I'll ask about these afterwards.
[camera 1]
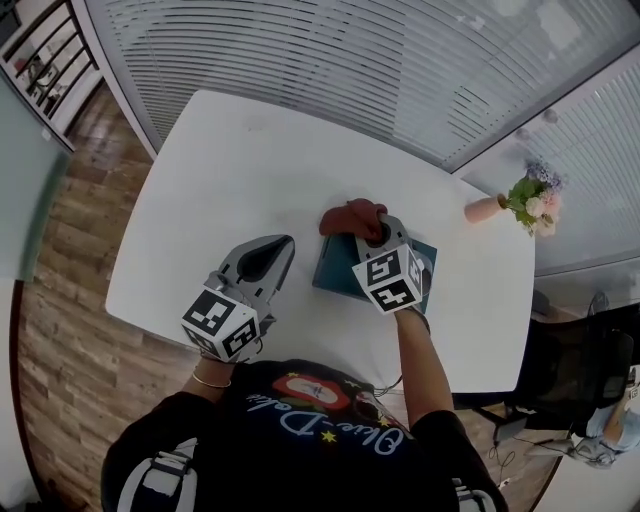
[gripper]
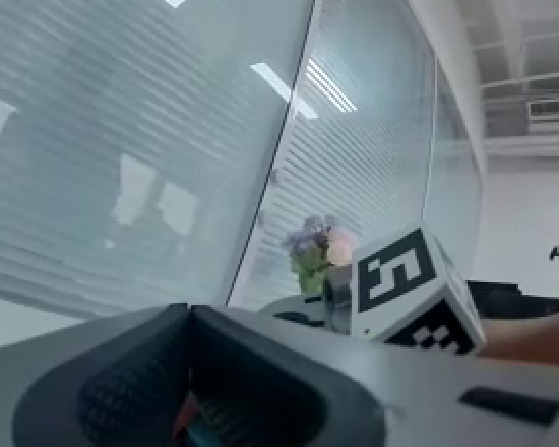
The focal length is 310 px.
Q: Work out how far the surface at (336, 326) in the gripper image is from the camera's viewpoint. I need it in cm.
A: 25.7
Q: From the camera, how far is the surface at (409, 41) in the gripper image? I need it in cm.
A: 130.5
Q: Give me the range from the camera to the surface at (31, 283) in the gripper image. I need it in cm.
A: 36.1
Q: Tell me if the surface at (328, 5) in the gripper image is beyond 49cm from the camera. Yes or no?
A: yes
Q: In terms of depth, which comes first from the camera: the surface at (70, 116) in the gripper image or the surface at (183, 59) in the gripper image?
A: surface at (70, 116) in the gripper image
